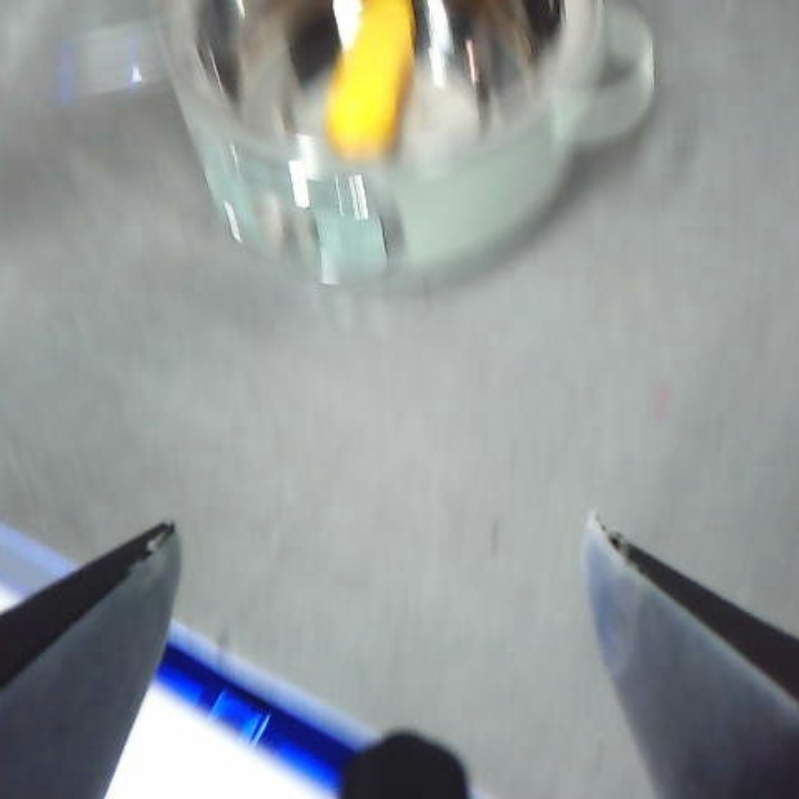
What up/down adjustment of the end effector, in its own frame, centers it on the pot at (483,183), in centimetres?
up by 3.4 cm
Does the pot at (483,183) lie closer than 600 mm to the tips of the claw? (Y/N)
Y
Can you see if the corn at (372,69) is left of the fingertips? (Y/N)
Y
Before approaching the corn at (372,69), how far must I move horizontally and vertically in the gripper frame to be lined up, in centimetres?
left by 1.4 cm / up by 9.2 cm
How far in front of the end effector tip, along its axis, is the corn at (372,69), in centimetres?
39.2 cm
